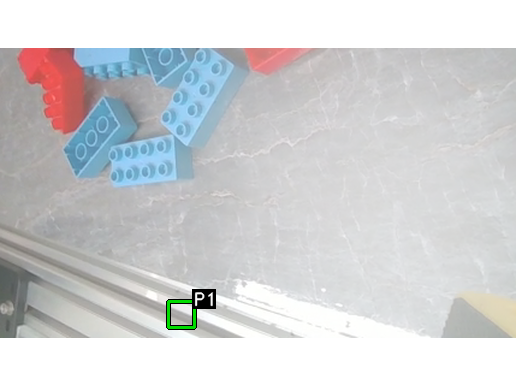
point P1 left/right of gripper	left
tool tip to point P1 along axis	0.179 m
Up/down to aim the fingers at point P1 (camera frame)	down
